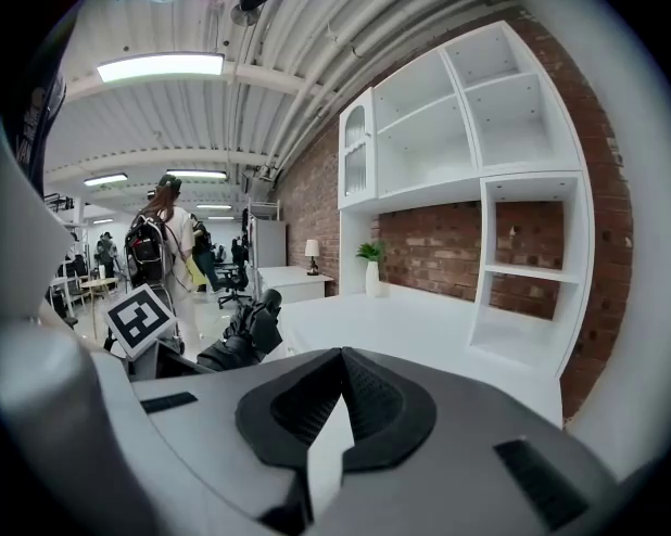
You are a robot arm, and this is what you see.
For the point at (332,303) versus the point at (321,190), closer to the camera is the point at (332,303).
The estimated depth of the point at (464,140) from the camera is fifty centimetres.
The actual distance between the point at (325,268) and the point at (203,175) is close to three hundred thirty-eight centimetres.
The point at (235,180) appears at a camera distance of three hundred eighty-four centimetres.
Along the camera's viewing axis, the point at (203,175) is two hundred sixty-four centimetres out.
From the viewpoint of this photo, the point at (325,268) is one hundred seventy-nine centimetres away.
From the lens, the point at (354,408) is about eight centimetres away.
